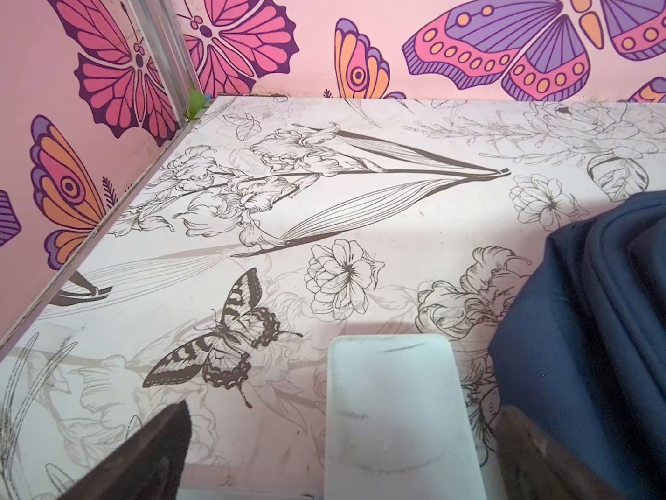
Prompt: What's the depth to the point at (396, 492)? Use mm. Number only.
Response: 123

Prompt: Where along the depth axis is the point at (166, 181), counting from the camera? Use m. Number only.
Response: 0.305

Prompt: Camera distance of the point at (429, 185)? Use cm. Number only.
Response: 27.5

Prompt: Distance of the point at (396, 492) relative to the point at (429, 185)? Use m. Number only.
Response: 0.217

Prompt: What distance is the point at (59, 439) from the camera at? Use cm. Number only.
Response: 17.0

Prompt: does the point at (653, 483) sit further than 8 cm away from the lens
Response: Yes.

